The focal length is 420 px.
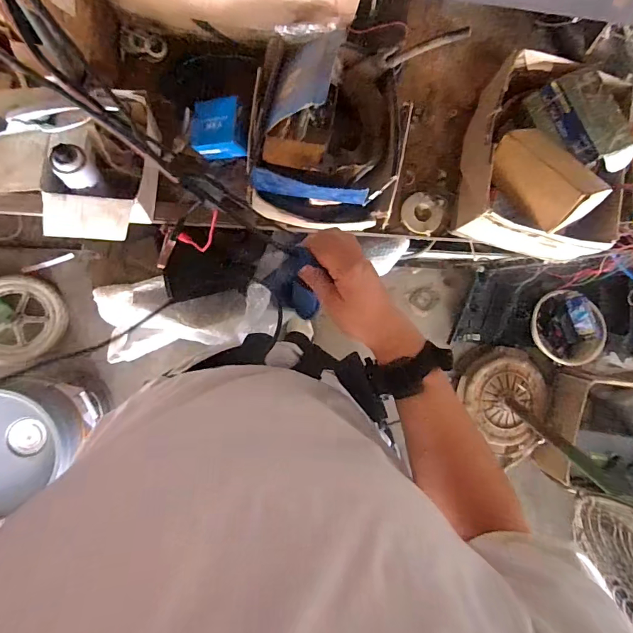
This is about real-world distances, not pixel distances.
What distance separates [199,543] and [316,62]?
639 mm

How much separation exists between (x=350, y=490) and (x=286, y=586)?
0.066 m

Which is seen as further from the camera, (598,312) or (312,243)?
(598,312)

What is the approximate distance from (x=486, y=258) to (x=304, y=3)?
988 mm

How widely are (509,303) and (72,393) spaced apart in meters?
1.348

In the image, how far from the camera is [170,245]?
68.8 centimetres

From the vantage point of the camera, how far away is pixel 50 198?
0.647 meters

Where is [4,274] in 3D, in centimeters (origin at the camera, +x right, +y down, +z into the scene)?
(-93.4, -13.4, 129.2)

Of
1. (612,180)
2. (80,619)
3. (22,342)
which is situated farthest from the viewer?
(22,342)

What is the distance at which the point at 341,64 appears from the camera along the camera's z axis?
696 mm

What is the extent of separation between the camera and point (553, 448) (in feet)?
4.270

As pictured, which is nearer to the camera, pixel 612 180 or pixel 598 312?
pixel 612 180

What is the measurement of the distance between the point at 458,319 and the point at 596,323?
1.420ft

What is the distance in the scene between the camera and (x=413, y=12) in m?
0.773

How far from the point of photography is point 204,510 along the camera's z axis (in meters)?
0.231

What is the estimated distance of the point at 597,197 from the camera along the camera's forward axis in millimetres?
653

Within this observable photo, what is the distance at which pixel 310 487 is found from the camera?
250 mm

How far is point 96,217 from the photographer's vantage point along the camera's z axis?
66.4 centimetres

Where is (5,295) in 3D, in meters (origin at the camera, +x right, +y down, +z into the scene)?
(-0.915, -0.071, 1.274)

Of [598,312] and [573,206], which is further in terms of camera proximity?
[598,312]

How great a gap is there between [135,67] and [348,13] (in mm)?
430

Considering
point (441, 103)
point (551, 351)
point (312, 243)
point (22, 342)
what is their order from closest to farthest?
point (312, 243)
point (441, 103)
point (22, 342)
point (551, 351)

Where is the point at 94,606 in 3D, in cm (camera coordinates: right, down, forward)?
(-9.0, 11.7, 18.3)
